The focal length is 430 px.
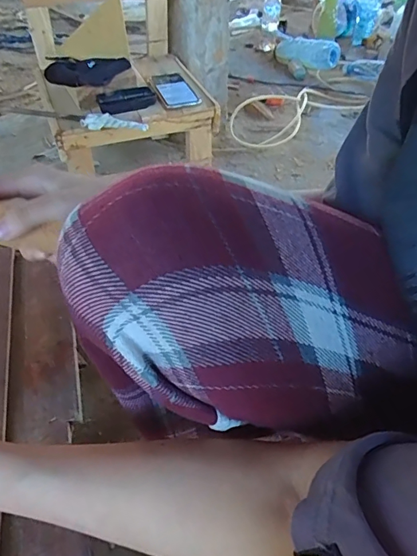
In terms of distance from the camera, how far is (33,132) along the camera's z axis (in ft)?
4.119

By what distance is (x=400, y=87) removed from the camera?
0.902 feet

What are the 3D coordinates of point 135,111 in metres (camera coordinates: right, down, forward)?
(-0.140, -0.319, 0.829)

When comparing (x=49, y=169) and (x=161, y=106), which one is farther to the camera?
(x=161, y=106)

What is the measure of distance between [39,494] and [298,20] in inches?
89.74

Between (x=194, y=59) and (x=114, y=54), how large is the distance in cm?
24.0

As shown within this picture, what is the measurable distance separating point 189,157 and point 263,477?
78.4 cm

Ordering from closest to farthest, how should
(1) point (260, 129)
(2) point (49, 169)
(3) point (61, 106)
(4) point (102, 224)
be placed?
1. (4) point (102, 224)
2. (2) point (49, 169)
3. (3) point (61, 106)
4. (1) point (260, 129)

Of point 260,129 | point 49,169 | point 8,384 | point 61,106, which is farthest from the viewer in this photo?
point 260,129

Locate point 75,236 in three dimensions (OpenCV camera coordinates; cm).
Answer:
(-7.0, -2.2, 22.7)

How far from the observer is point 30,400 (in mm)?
454

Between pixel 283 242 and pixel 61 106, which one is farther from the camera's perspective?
pixel 61 106

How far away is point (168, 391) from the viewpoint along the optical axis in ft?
0.795

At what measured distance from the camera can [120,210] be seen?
0.211 m

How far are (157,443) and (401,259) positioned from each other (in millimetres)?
193

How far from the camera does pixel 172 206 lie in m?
0.214

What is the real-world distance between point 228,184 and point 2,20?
2.527 metres

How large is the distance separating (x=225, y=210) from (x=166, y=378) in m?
0.099

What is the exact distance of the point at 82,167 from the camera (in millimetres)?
855

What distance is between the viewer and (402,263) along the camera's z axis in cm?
26.8

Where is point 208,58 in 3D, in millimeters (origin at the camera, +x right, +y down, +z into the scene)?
(-1, -549, 1083)

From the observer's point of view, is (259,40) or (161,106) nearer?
(161,106)

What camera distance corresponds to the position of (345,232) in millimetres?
282
